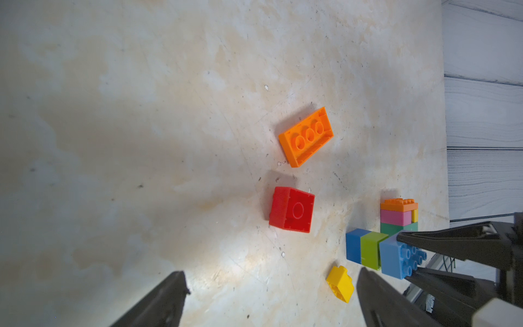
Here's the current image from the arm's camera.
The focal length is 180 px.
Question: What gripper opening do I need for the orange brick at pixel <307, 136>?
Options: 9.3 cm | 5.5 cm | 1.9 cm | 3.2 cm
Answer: 3.2 cm

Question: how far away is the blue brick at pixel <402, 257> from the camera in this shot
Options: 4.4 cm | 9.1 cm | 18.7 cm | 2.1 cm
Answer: 18.7 cm

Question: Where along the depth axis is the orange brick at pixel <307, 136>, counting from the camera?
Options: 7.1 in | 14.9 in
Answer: 7.1 in

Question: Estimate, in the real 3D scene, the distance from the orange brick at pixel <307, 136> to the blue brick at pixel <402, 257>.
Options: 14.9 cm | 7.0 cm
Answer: 14.9 cm

